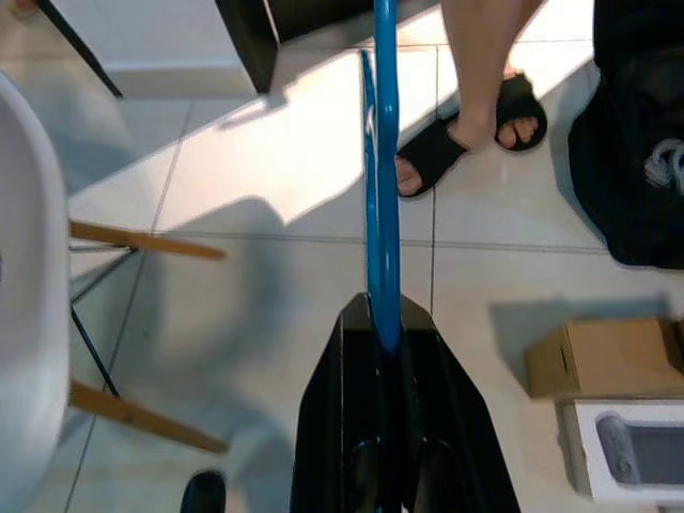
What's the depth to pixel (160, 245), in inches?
From where the picture was taken, pixel (160, 245) is about 29.0 in away.

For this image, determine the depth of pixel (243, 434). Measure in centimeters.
Along the camera's viewing axis, pixel (243, 434) is 69.3 cm out.

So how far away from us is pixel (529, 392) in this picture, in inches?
In camera coordinates, pixel (529, 392) has a depth of 26.1 in.

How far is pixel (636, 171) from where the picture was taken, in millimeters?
Along the camera's viewing axis, pixel (636, 171) is 637 mm out.

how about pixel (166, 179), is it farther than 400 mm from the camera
yes

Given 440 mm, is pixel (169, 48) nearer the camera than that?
no

